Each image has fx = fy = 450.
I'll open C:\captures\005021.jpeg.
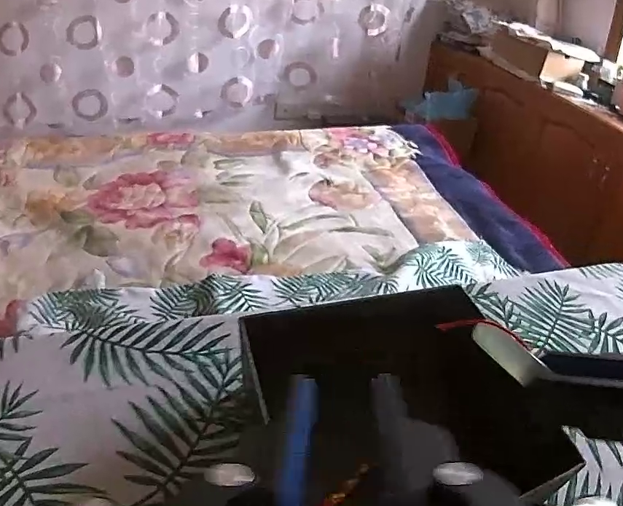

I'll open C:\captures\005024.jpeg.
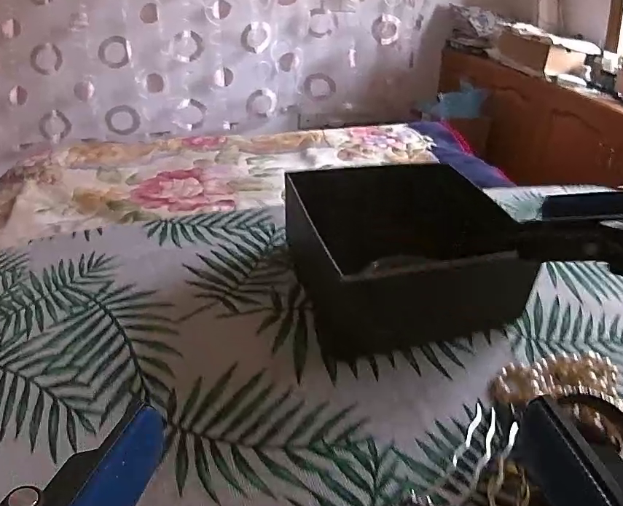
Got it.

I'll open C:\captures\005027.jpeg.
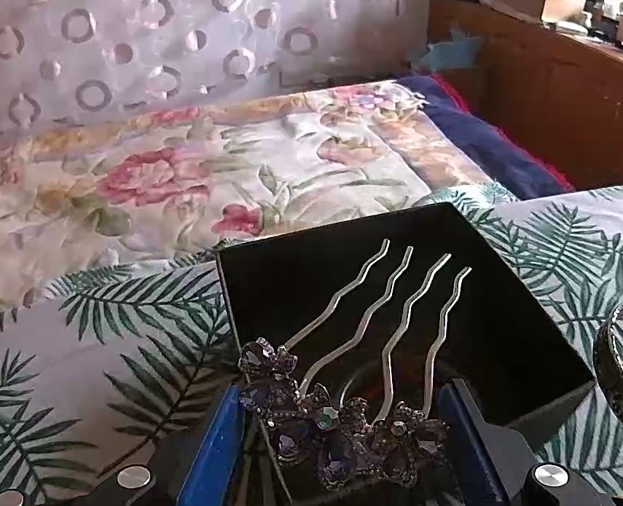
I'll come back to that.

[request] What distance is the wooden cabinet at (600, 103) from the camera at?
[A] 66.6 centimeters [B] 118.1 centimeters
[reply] B
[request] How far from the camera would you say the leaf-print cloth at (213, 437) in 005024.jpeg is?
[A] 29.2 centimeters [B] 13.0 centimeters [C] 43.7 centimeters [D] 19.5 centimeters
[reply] D
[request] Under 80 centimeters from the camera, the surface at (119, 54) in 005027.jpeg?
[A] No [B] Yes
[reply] A
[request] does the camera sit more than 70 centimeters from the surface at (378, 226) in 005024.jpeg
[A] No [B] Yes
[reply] A
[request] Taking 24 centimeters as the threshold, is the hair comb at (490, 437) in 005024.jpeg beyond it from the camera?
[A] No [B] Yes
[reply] A
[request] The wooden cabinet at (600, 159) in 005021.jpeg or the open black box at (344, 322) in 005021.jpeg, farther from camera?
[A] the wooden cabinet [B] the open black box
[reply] A
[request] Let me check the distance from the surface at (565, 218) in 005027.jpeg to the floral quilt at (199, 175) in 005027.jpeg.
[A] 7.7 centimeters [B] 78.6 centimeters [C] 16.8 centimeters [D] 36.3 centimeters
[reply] B
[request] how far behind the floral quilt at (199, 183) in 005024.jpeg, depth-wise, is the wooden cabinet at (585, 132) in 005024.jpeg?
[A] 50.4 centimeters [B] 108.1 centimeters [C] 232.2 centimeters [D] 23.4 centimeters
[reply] D
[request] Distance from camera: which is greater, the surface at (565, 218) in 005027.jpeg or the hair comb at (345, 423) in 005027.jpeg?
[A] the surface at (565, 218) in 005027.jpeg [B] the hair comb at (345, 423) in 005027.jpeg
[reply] A
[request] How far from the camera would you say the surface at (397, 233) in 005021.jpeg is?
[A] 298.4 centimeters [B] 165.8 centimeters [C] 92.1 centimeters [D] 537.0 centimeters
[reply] C
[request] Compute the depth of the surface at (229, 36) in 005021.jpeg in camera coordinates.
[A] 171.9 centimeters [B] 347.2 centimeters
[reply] A
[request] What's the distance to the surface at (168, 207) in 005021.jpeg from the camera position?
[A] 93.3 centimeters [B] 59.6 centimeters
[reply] A
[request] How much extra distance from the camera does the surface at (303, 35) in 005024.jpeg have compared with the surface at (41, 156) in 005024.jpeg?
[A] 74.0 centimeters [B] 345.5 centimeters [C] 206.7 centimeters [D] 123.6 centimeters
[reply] A
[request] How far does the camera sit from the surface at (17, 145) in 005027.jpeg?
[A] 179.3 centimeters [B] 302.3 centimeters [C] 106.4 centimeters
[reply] C
